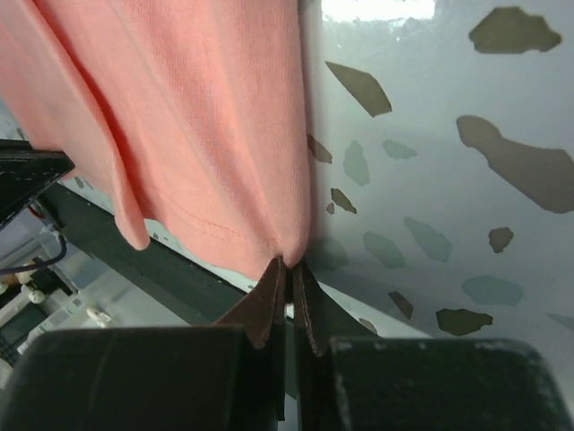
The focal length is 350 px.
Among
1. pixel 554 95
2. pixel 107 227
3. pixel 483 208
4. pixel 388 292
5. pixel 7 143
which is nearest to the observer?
pixel 554 95

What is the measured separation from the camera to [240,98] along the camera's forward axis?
9.6 centimetres

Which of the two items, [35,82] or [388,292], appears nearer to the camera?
[388,292]

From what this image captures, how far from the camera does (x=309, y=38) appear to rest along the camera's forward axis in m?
0.081

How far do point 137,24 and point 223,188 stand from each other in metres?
0.055

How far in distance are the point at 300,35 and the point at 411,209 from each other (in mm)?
52

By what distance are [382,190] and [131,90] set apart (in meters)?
0.101

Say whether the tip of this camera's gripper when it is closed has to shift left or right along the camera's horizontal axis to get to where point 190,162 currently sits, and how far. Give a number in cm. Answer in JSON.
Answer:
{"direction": "left", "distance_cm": 3.8}

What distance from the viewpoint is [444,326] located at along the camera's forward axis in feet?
0.389

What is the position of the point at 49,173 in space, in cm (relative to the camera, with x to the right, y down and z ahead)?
(-16.0, -3.1, 22.8)

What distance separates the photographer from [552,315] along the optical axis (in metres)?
0.089

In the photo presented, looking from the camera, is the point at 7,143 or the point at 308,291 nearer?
the point at 308,291

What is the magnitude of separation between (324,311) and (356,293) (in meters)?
0.055

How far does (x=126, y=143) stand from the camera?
0.161 meters

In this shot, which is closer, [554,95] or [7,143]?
[554,95]

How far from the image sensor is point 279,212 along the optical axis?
11.7 cm

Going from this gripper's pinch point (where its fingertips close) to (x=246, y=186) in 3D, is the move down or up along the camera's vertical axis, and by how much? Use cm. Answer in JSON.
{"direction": "up", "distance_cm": 3.0}

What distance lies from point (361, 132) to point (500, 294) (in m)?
0.058

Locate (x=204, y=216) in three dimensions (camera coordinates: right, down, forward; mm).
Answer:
(-38, -2, 152)

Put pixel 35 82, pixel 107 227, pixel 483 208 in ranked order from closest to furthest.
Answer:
pixel 483 208 < pixel 35 82 < pixel 107 227

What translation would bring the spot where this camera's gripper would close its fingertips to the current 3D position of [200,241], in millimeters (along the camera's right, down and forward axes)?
(-43, -9, 17)

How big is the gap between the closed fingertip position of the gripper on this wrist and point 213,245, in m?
0.037

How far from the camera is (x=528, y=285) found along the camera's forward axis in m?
0.088

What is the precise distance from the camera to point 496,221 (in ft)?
0.271

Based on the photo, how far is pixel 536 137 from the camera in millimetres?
66

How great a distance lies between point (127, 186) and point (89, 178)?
8.2 centimetres

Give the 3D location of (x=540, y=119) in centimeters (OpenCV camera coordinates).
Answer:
(4.5, -1.9, 6.4)
